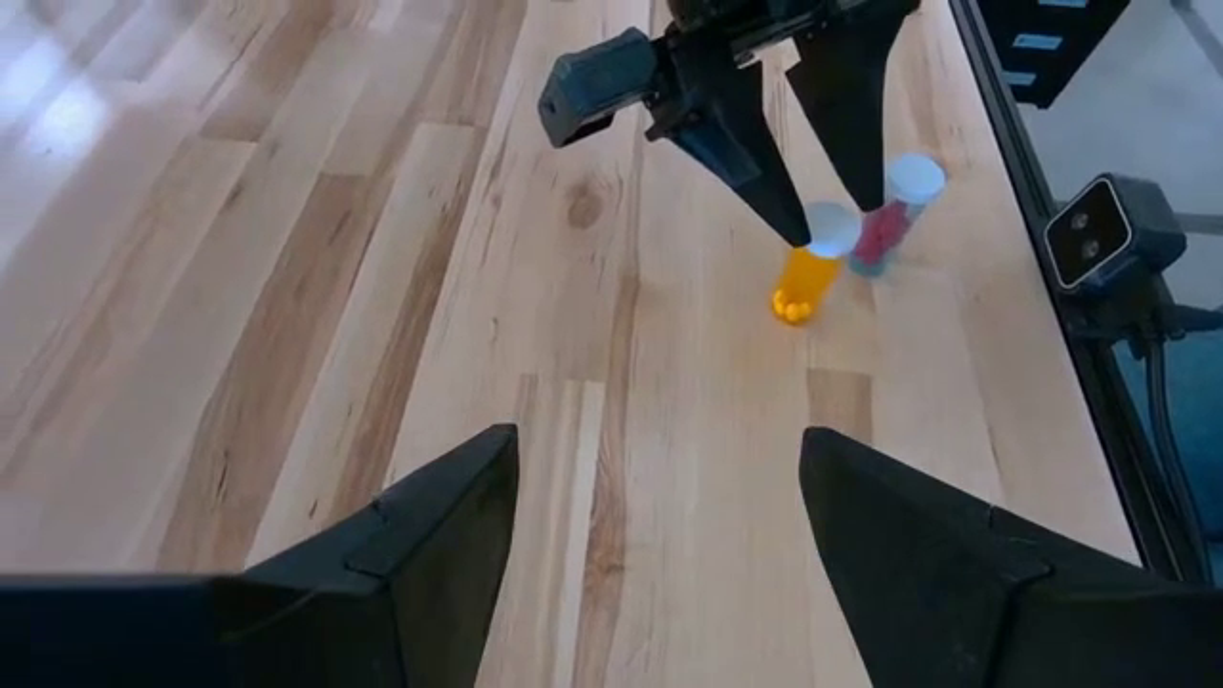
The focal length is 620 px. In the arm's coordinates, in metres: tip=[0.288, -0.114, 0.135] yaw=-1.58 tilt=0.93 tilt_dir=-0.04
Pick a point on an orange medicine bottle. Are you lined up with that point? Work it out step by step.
Orange medicine bottle: pixel (813, 264)
Where the gripper would land if it went straight down: (628, 617)
Offset right in the picture: about 0.079 m
Offset up in the picture: about 0.132 m
Picture right, in the arm's axes = (cos(yaw), sin(yaw)) = (cos(-1.58), sin(-1.58)) = (-0.009, -1.000)
Picture up, in the arm's axes = (-sin(yaw), cos(yaw)) = (1.000, -0.009)
Move = offset right * picture right + offset up * picture up = 0.079 * (-0.009, -1.000) + 0.132 * (1.000, -0.009) = (0.131, -0.080) m
New position = tip + move = (0.288, -0.114) + (0.131, -0.080) = (0.419, -0.194) m
Distance to move = sqrt(0.131^2 + (-0.080)^2) = 0.153 m
Lined up (within 0.02 m)? 0.153 >= 0.02, so no
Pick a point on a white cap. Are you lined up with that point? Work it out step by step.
White cap: pixel (914, 172)
Where the gripper would land if it went straight down: (628, 617)
Offset right in the picture: about 0.129 m
Offset up in the picture: about 0.177 m
Picture right, in the arm's axes = (cos(yaw), sin(yaw)) = (cos(-1.58), sin(-1.58)) = (-0.009, -1.000)
Picture up, in the arm's axes = (-sin(yaw), cos(yaw)) = (1.000, -0.009)
Move = offset right * picture right + offset up * picture up = 0.129 * (-0.009, -1.000) + 0.177 * (1.000, -0.009) = (0.176, -0.131) m
New position = tip + move = (0.288, -0.114) + (0.176, -0.131) = (0.464, -0.245) m
Distance to move = sqrt(0.176^2 + (-0.131)^2) = 0.219 m
Lined up (within 0.02 m)? 0.219 >= 0.02, so no
